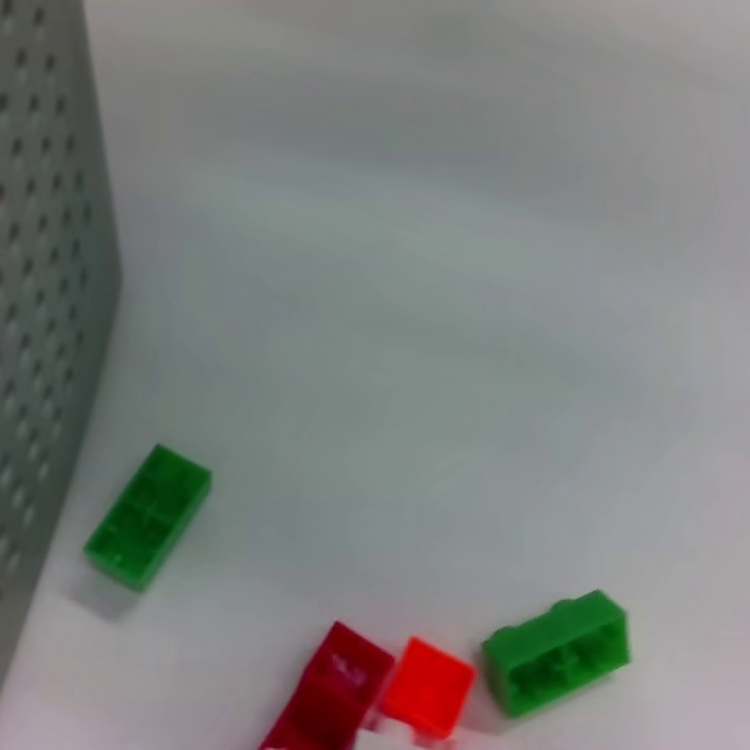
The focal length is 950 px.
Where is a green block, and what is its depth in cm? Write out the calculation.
Pixel: (146, 513)
Edges: (109, 576), (187, 459)
Span in the image = √((187 - 109)² + (576 - 459)²) = 141 px
Real span ≈ 3.3 cm
Distance = focal length · real span / span in the image = 950 · 3.3 / 141 = 22.2 cm
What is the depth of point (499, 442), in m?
0.245
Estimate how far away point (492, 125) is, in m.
0.296
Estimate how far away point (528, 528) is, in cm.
23.4
